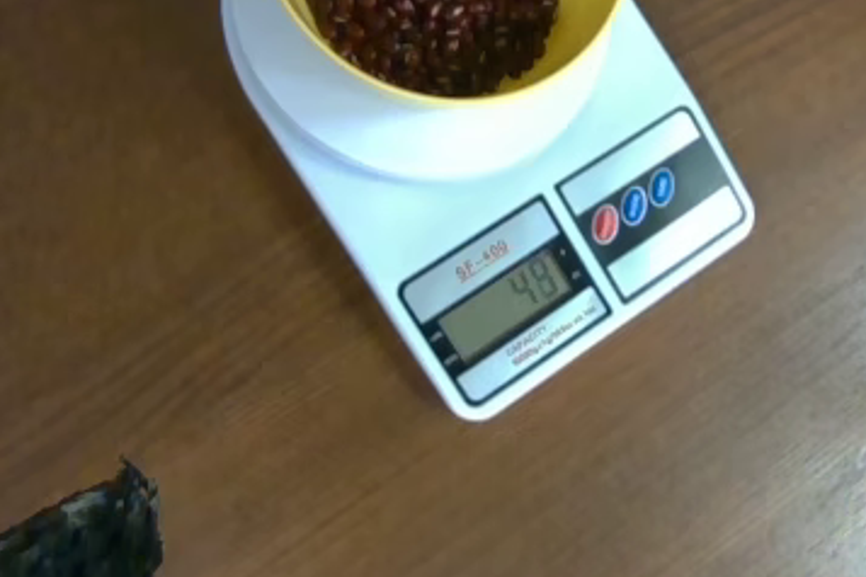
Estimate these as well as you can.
the display near x=525, y=292 distance along gripper axis = 20 centimeters
gripper advance needed to reach the white scale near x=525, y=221 = 21 centimeters
